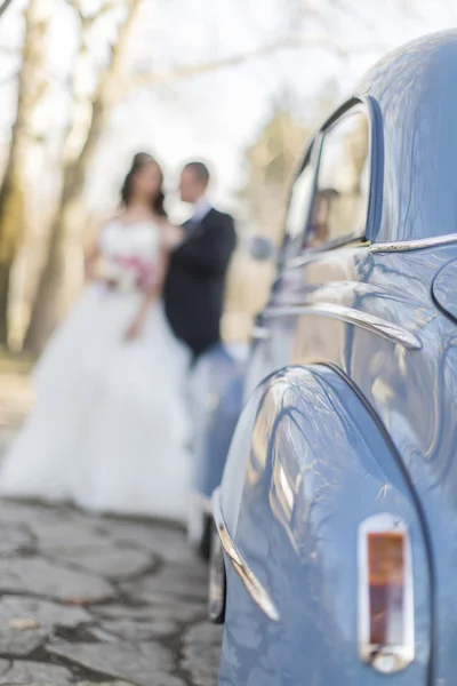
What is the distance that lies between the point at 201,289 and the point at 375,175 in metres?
3.39

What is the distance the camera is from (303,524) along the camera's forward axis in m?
2.03

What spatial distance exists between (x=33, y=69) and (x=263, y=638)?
768 cm

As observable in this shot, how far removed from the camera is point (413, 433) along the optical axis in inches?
81.4

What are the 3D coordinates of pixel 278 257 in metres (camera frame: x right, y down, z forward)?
(0.22, -0.38, 4.43)

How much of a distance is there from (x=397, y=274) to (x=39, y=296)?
1593 cm

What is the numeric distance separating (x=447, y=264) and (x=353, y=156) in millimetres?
1223

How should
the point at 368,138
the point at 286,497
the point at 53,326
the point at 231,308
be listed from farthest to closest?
the point at 231,308
the point at 53,326
the point at 368,138
the point at 286,497

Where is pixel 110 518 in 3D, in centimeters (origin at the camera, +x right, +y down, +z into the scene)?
(-66, 97, 554)

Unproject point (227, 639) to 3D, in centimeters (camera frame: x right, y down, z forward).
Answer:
(0, 65, 219)

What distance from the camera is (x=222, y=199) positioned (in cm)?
3672

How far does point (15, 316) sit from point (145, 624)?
28693mm

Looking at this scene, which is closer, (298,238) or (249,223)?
(298,238)

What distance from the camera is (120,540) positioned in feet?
16.3

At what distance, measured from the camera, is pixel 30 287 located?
3788 cm

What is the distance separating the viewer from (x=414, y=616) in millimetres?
1868

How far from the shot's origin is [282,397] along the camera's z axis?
2381 mm

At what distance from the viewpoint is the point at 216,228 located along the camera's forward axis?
5816 millimetres

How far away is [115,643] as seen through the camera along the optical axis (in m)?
3.33

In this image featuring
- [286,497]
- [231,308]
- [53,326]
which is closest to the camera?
[286,497]

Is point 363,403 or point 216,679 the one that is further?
point 216,679

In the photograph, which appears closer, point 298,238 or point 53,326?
point 298,238

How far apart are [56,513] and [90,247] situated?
1679 mm
